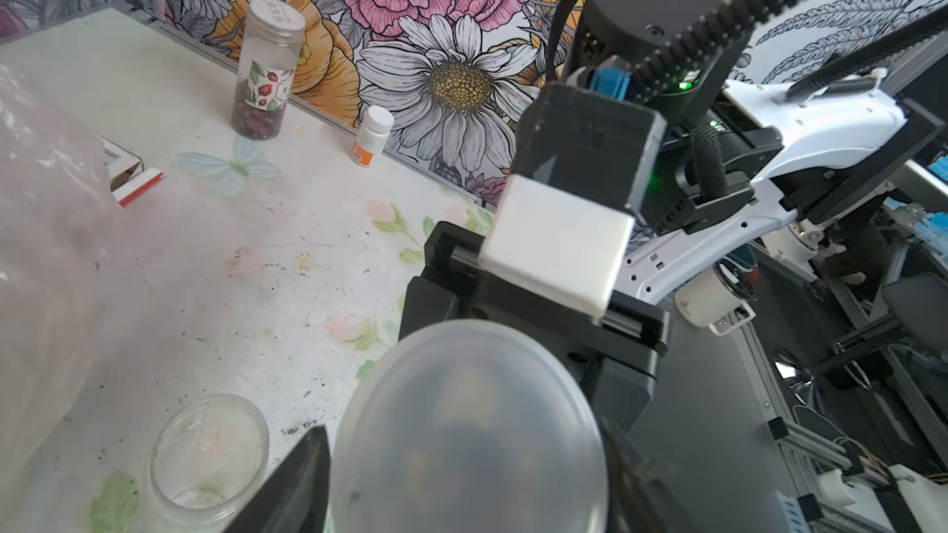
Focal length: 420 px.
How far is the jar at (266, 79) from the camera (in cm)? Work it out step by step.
Actual size ≈ 17.3 cm
Opposite edges: (258, 139), (278, 0)
Size in the image = √((278 − 258)² + (139 − 0)²) = 140 px
Depth = focal length × actual size ÷ size in the image = 420 × 17.3 ÷ 140 = 51.9 cm
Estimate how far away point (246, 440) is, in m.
0.218
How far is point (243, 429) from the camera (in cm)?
22.1
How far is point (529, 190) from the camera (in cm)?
9.8
